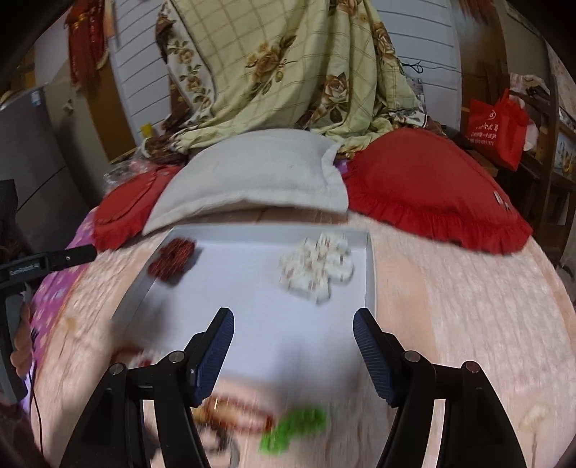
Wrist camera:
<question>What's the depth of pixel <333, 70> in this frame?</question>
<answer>Somewhere near 57.2 cm.</answer>
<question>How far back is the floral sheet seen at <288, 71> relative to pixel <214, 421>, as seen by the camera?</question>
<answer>Looks like 40.6 cm.</answer>
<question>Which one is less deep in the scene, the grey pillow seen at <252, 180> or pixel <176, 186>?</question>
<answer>The grey pillow seen at <252, 180>.</answer>
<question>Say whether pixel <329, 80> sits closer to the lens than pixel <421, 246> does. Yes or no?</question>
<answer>no</answer>
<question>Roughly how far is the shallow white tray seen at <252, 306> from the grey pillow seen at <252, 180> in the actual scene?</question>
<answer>Approximately 19.5 cm.</answer>
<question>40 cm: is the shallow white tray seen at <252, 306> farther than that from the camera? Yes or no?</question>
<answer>no</answer>
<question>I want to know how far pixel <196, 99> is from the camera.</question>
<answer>Looks like 74.1 cm.</answer>
